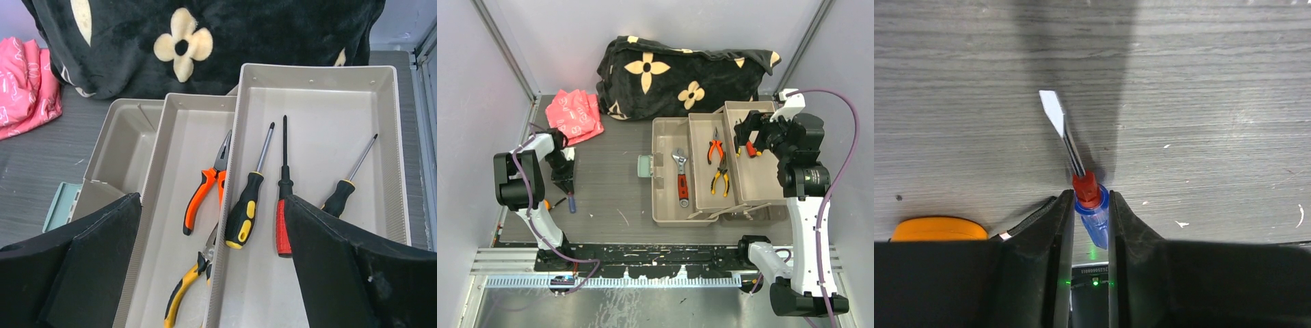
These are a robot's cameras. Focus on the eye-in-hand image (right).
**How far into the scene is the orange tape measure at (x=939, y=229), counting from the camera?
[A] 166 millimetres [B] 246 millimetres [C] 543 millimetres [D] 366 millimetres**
A

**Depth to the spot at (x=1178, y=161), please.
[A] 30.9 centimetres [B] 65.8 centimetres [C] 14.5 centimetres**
C

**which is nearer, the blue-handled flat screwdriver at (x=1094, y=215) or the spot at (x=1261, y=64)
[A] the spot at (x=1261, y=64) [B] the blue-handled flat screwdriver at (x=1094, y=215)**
A

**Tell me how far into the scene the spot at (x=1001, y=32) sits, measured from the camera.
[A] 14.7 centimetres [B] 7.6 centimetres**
B

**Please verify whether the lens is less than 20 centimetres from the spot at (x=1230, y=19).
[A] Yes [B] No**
A

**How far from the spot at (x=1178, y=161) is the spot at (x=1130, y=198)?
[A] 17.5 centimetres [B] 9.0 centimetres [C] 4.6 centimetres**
C

